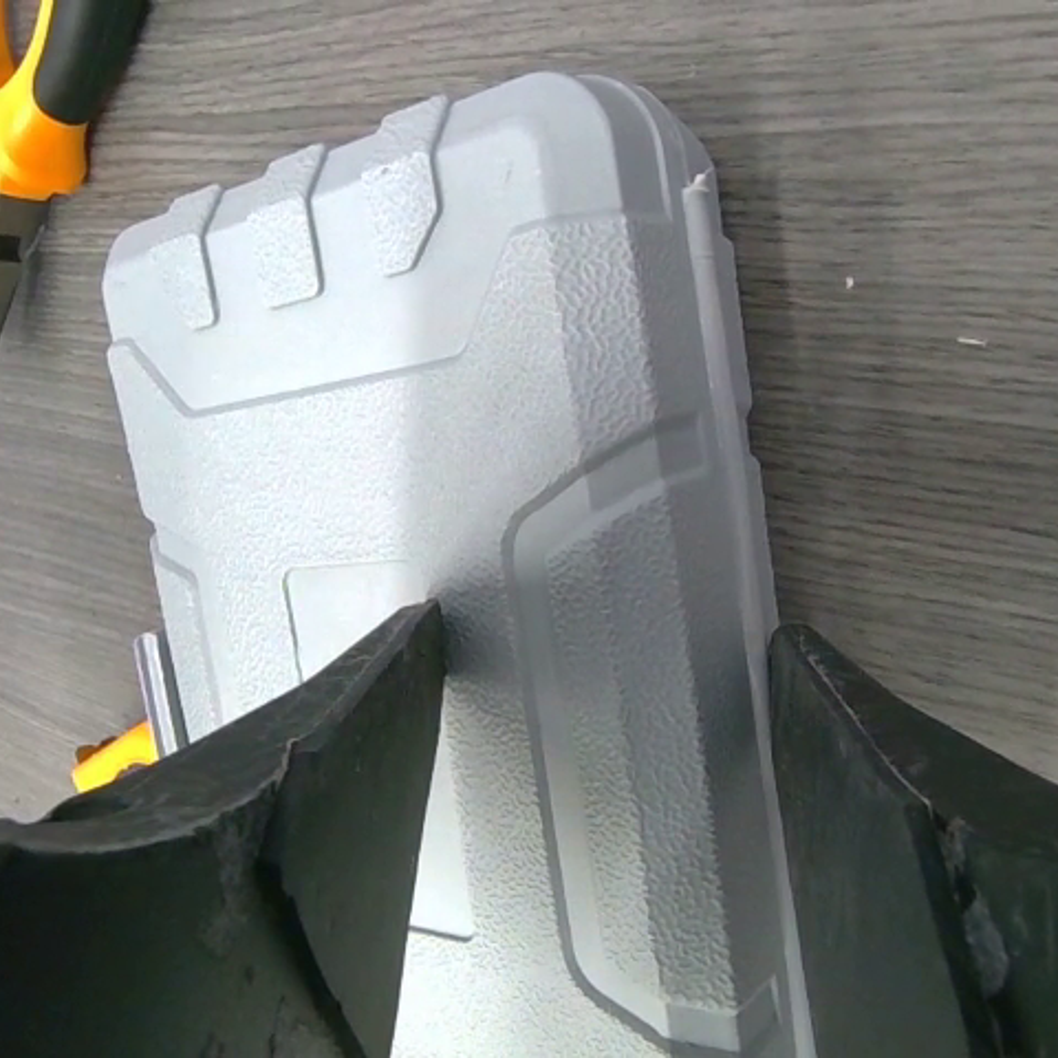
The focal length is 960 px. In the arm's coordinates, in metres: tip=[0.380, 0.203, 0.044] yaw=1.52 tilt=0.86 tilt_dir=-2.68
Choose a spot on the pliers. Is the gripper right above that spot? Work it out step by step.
Pliers: pixel (7, 111)
Spot straight below the gripper: (607, 639)
Error right in the image ≈ -0.177 m
Error up in the image ≈ 0.104 m
Image right, in the arm's axes = (cos(yaw), sin(yaw)) = (cos(1.52), sin(1.52)) = (0.051, 0.999)
Image up, in the arm's axes = (-sin(yaw), cos(yaw)) = (-0.999, 0.051)
Move = error right × image right + error up × image up = -0.177 × (0.051, 0.999) + 0.104 × (-0.999, 0.051) = (-0.113, -0.172) m
Goal = tip + move = (0.380, 0.203) + (-0.113, -0.172) = (0.267, 0.031) m
Distance to move = √((-0.113)² + (-0.172)²) = 0.206 m
Lined up (within 0.02 m)? 0.206 ≥ 0.02, so no
